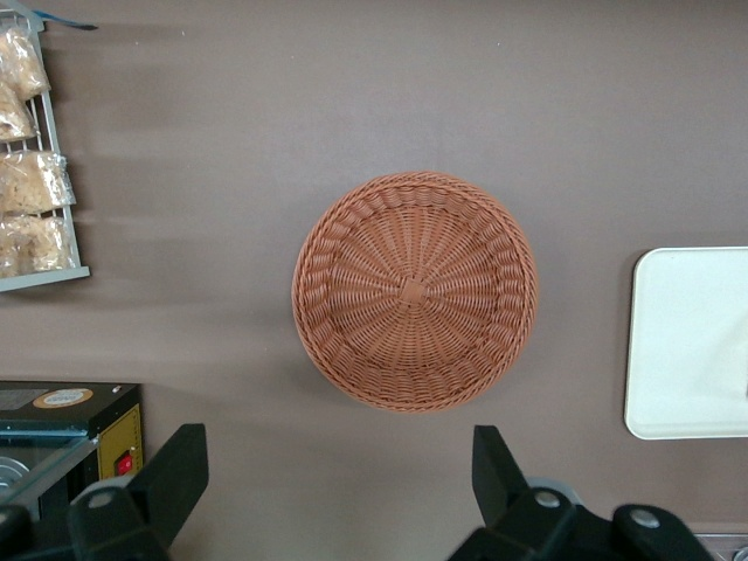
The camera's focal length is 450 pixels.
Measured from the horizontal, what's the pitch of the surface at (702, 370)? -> 1°.
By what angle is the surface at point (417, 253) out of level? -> 1°.
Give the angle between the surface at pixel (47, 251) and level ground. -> 6°.
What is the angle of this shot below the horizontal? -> 82°.
